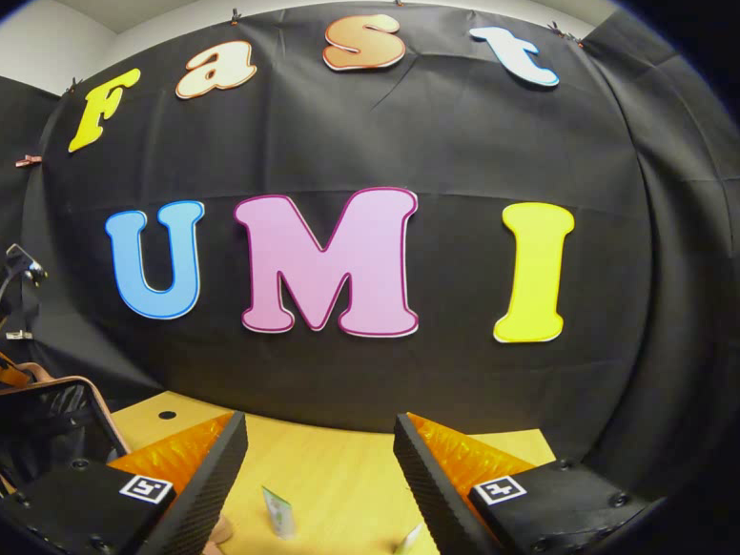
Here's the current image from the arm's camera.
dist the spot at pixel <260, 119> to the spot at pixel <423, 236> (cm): 46.0
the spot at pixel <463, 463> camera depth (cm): 9.1
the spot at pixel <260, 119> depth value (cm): 56.9
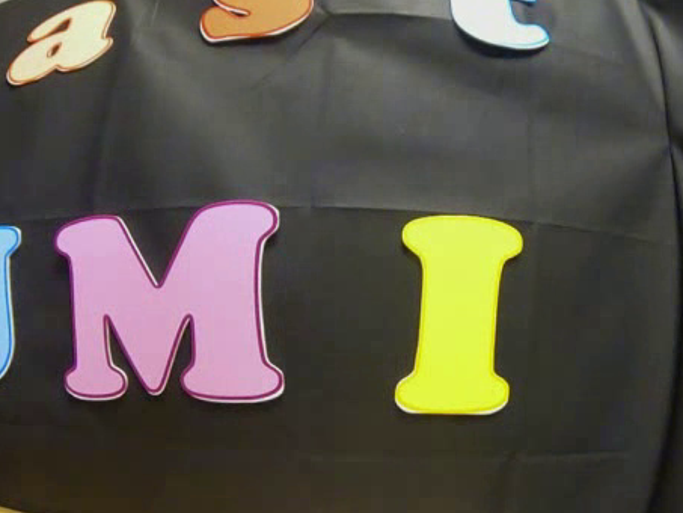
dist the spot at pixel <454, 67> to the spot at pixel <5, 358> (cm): 90.8
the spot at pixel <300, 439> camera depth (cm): 63.4
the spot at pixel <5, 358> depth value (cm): 68.0
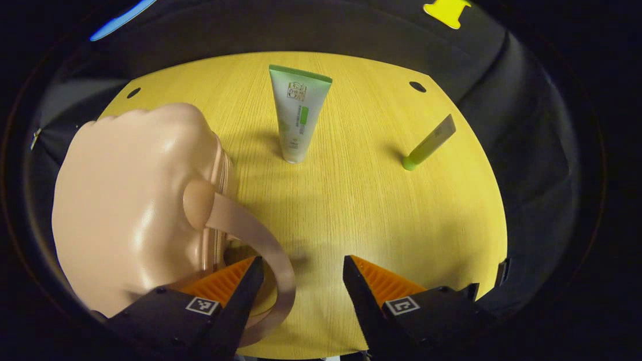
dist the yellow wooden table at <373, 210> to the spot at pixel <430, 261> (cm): 13.8
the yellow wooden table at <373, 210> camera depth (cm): 24.3
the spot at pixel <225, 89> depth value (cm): 29.5
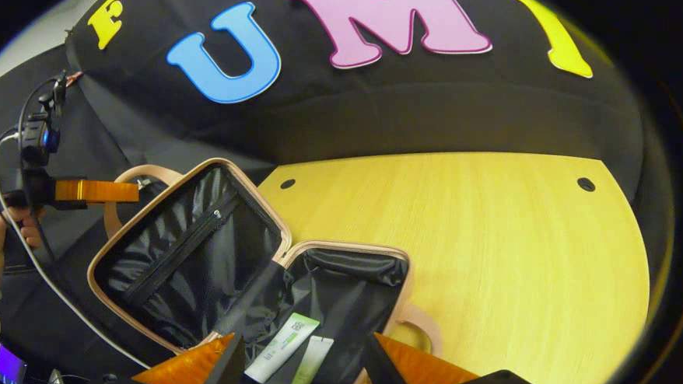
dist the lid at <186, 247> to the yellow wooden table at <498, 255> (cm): 51.6
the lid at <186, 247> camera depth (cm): 30.9
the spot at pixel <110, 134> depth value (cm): 57.6
